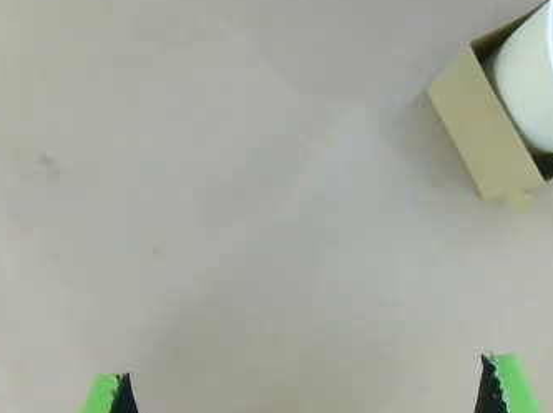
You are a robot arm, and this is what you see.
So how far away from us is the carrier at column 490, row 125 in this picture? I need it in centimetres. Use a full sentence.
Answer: The depth of the carrier at column 490, row 125 is 30 cm.
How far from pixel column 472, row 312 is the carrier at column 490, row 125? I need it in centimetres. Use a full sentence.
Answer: Between the carrier at column 490, row 125 and pixel column 472, row 312, the distance is 13 cm.
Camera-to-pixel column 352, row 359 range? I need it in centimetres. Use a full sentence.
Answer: Seen from the camera, pixel column 352, row 359 lies at a depth of 36 cm.
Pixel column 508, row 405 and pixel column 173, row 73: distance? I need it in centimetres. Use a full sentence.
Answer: The vector from pixel column 508, row 405 to pixel column 173, row 73 has a length of 32 cm.
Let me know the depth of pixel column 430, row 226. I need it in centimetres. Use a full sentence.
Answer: The distance from the camera to pixel column 430, row 226 is 37 cm.
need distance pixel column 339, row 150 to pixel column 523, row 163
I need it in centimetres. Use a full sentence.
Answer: Measured in 3D, the distance from pixel column 339, row 150 to pixel column 523, row 163 is 12 cm.
